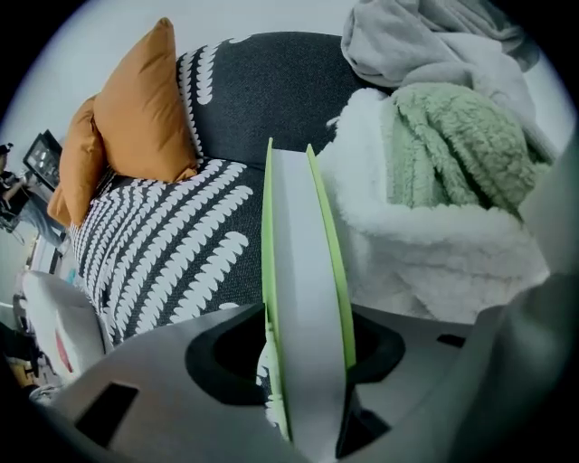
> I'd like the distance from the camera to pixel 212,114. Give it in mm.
About 220 millimetres.
